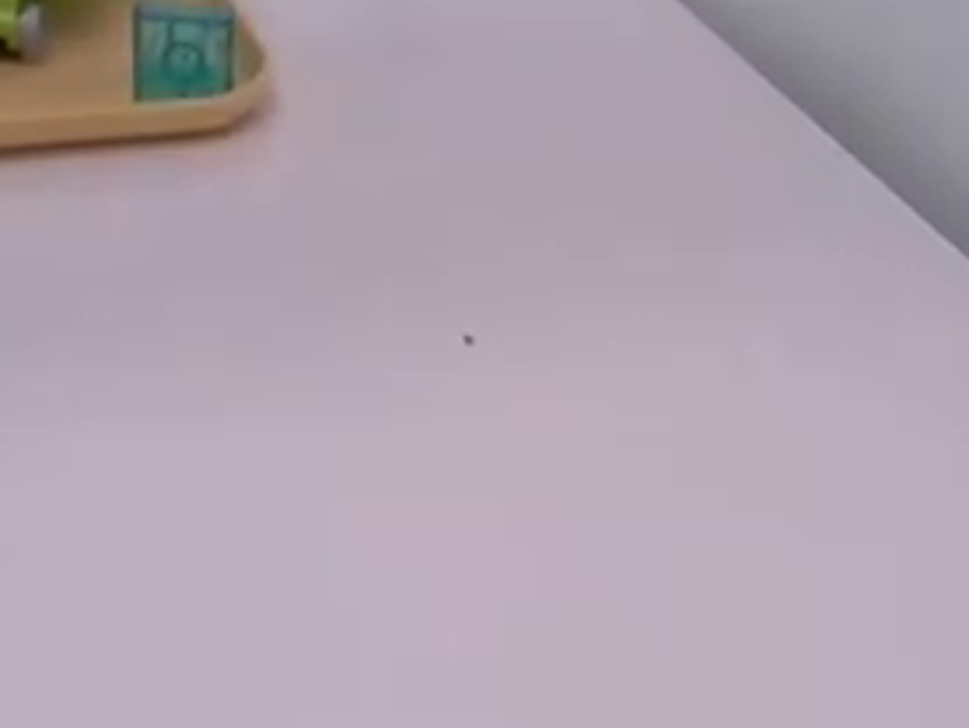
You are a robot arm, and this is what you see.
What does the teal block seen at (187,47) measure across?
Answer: roughly 33 millimeters
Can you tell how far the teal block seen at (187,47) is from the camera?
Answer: I'd estimate 448 millimeters.
